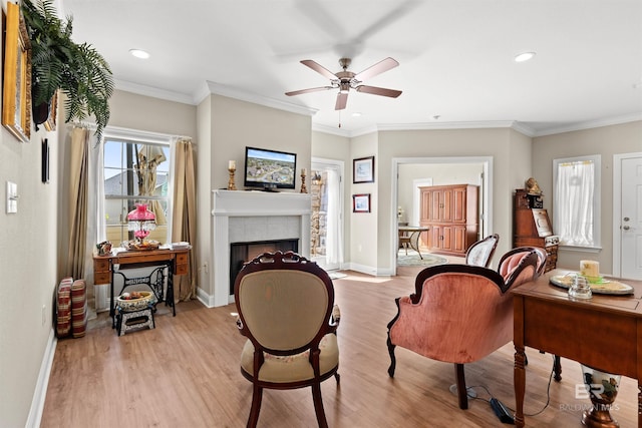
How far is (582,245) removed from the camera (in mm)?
5758

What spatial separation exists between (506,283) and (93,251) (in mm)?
4139

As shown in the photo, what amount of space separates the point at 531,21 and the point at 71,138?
469cm

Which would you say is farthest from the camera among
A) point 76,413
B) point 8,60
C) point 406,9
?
point 406,9

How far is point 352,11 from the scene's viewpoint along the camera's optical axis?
99.7 inches

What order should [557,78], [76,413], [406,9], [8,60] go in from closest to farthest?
[8,60]
[76,413]
[406,9]
[557,78]

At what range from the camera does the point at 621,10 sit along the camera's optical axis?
2.48 meters

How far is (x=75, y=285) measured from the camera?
123 inches

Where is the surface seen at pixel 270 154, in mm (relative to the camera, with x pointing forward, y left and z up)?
(4473, 723, 844)

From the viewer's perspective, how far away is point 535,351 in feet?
9.39

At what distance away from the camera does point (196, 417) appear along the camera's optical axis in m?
1.92

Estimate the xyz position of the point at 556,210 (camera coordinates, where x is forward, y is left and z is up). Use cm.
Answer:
(608, -456, 6)

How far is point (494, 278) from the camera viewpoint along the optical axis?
1.91m

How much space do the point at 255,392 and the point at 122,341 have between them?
2.04m

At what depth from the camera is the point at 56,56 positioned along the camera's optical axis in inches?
57.6

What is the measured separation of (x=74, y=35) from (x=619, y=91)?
6406 mm

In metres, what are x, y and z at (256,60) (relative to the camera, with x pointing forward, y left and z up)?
(3.38, 0.70, 1.65)

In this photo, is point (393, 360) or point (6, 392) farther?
point (393, 360)

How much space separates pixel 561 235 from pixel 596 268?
17.0 ft

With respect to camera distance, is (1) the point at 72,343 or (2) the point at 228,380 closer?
(2) the point at 228,380

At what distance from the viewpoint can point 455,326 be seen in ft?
6.59

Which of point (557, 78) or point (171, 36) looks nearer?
point (171, 36)

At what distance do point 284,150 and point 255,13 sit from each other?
229 cm
